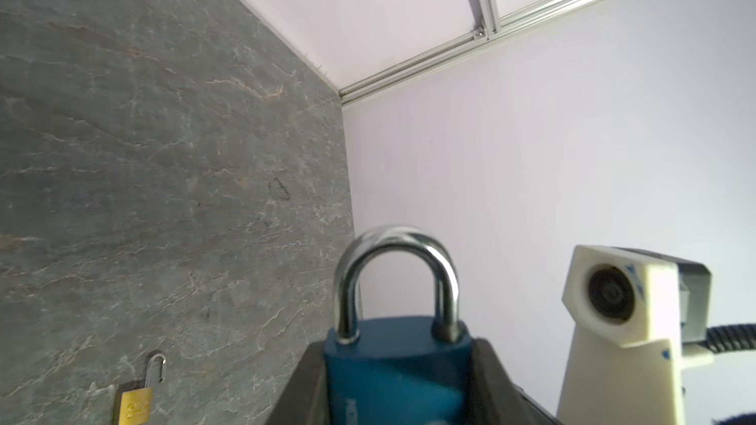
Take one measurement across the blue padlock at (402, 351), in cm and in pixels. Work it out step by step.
Actual span: about 3.6 cm
Edges: (325, 349), (469, 353)
Span in pixels = sqrt((469 - 325)^2 + (353 - 349)^2) = 144 px
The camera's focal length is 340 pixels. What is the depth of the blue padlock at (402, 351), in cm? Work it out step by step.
Distance from the camera = focal length * actual span / span in pixels = 340 * 3.6 / 144 = 8.5 cm
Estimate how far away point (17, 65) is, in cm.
27.3
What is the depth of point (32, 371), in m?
0.235
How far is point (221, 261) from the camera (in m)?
0.399
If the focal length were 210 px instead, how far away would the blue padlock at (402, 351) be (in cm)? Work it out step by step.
Distance from the camera = focal length * actual span / span in pixels = 210 * 3.6 / 144 = 5.2 cm
